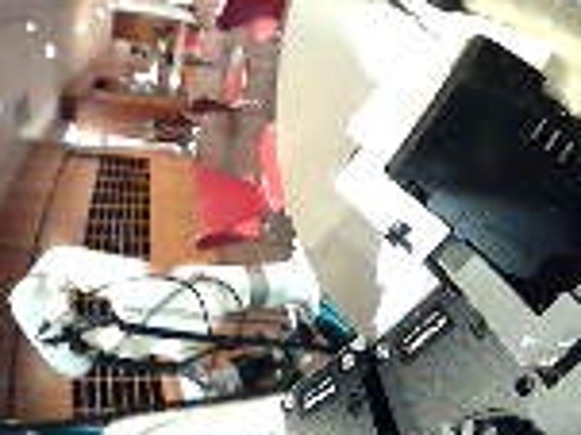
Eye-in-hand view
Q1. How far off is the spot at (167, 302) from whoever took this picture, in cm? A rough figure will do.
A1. 47cm

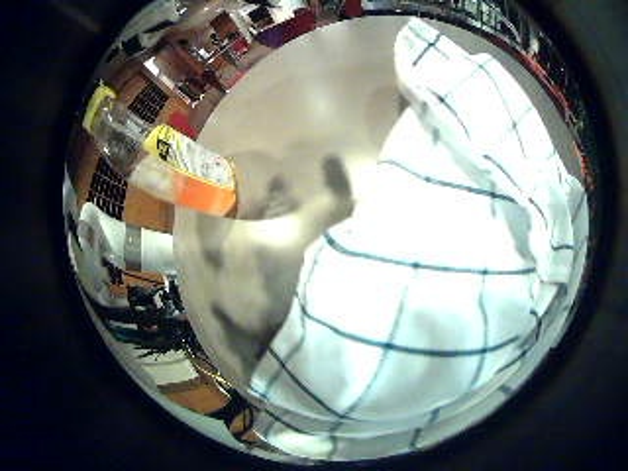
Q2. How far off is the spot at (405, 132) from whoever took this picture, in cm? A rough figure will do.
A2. 9cm

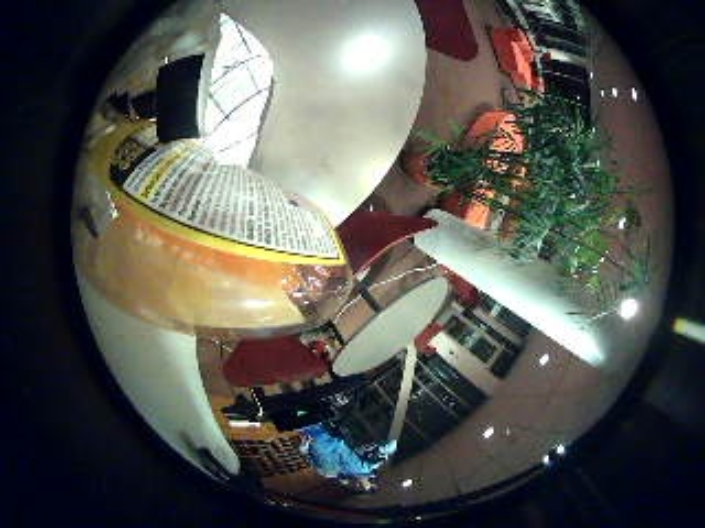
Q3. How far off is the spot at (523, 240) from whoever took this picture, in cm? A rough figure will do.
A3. 66cm

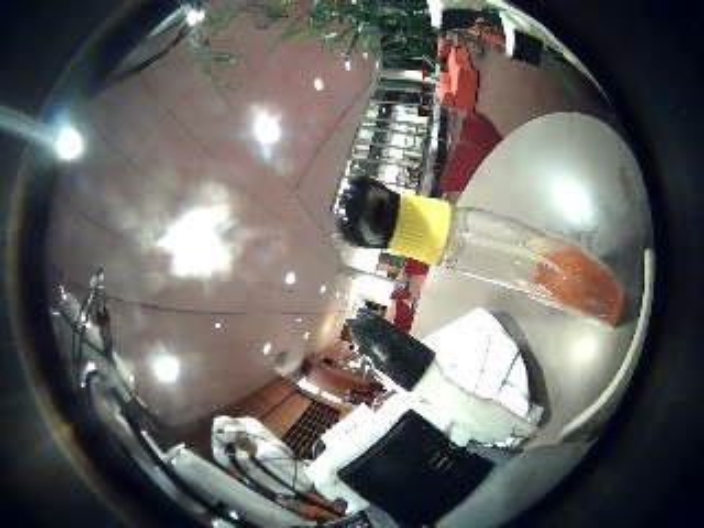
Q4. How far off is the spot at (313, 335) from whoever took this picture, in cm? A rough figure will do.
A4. 550cm

